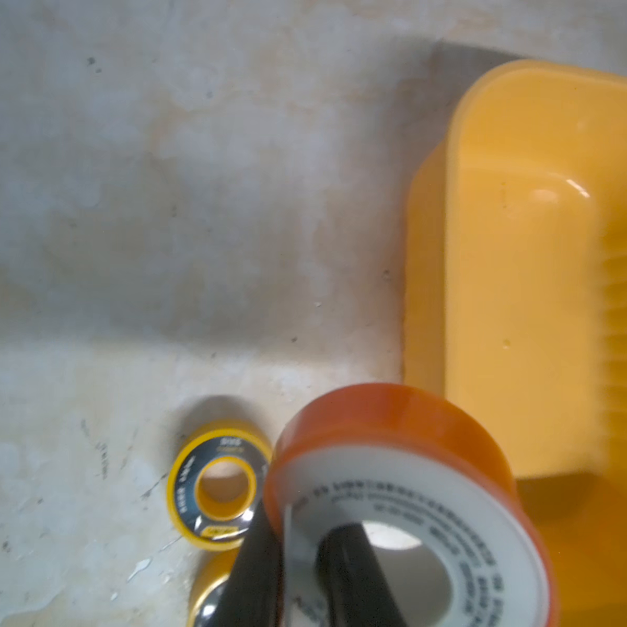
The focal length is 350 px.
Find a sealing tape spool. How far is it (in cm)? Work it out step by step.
Location: (384, 455)
Opposite edges: (265, 505), (519, 505)
Apparent size = 519 - 265 = 254 px
True size ≈ 5.1 cm
Depth = focal length · true size / apparent size = 350 · 5.1 / 254 = 7.0 cm
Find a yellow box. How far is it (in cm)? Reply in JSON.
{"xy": [572, 314], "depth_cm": 22.9}
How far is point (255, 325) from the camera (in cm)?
19.6
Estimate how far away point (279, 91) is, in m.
0.207
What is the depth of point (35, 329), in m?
0.175
